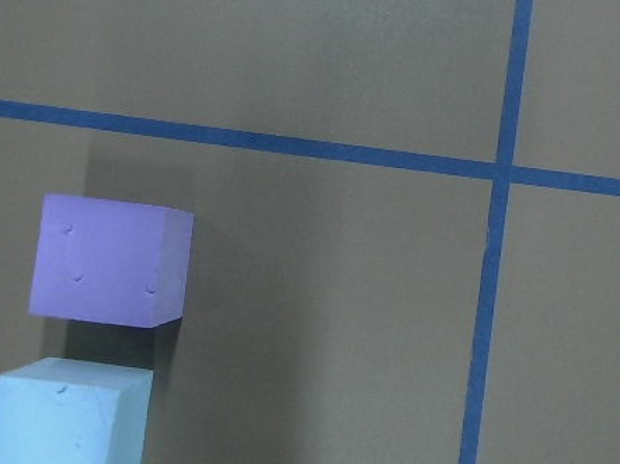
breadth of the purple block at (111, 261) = 7.9 centimeters.
